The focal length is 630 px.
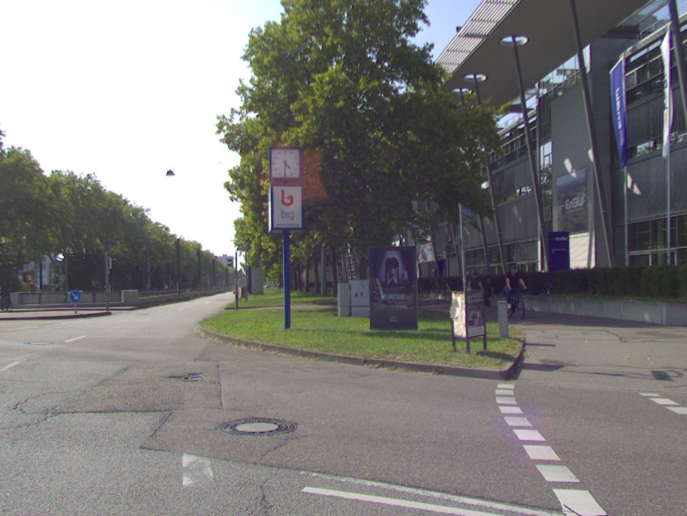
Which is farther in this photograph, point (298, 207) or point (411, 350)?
point (298, 207)

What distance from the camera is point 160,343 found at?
54.1ft

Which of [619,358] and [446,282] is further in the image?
[446,282]

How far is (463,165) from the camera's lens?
91.7 feet

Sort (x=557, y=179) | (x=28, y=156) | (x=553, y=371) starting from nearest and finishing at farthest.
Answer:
(x=553, y=371) → (x=557, y=179) → (x=28, y=156)

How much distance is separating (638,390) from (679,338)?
22.4 feet

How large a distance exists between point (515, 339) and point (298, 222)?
704cm

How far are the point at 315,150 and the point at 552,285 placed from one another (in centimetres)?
1221

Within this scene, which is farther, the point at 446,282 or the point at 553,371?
the point at 446,282

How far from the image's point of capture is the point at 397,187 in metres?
28.5

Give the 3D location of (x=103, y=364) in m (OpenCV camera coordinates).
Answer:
(-4.61, 1.98, 11.97)

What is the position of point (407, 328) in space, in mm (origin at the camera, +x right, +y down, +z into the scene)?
(1860, 1984, 18197)

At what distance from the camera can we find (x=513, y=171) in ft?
208

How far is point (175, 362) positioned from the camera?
12.7 metres

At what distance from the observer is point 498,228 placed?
5110 centimetres

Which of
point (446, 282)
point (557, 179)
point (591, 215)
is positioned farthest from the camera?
point (557, 179)

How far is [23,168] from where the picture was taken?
183ft

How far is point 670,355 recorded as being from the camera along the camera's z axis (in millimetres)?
12428

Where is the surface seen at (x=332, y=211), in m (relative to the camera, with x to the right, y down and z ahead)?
(-0.51, -2.02, 28.14)

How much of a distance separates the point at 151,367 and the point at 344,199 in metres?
17.6

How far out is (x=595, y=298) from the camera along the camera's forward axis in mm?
23768

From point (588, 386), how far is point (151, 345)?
1070 cm

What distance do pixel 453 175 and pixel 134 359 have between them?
17770mm
